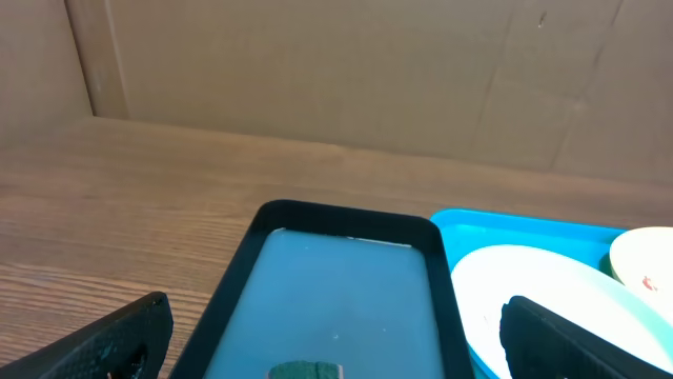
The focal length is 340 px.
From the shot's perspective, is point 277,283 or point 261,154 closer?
point 277,283

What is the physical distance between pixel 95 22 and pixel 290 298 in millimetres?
589

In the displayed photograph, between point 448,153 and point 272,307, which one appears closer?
point 272,307

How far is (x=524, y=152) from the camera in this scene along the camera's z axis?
586 millimetres

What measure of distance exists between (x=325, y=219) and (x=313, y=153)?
8.94 inches

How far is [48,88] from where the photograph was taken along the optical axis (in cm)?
56.2

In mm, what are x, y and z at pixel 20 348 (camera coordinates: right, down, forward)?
(-229, 114, 245)

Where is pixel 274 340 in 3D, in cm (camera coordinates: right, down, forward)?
(-4.9, 11.6, 26.3)

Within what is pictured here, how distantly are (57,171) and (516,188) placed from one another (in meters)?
0.660

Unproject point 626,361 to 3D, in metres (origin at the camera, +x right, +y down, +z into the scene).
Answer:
(0.052, 0.031, 0.061)

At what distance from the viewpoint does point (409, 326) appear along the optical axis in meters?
0.283

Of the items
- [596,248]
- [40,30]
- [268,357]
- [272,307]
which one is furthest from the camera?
[40,30]

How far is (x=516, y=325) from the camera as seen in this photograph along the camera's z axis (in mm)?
89

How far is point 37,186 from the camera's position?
42.3 cm

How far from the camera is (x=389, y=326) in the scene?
0.925 feet

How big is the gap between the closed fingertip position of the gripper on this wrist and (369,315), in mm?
211

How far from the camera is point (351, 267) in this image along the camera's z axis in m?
0.339

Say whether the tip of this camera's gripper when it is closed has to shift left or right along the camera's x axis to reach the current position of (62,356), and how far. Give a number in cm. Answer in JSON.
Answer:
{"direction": "left", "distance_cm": 4.8}

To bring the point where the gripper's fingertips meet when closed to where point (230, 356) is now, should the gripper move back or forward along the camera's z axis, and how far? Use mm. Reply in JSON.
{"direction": "forward", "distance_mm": 154}

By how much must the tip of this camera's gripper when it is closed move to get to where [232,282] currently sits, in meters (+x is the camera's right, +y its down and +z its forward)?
(-0.087, 0.044, 0.190)

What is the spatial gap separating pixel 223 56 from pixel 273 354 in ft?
1.603

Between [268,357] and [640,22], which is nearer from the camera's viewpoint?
[268,357]

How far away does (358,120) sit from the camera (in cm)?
59.2

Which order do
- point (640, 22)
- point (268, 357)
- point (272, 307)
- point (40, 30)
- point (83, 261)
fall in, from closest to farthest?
point (268, 357), point (272, 307), point (83, 261), point (640, 22), point (40, 30)

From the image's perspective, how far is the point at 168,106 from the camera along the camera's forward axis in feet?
2.048

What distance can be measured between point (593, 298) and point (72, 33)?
0.834 metres

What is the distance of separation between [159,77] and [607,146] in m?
0.777
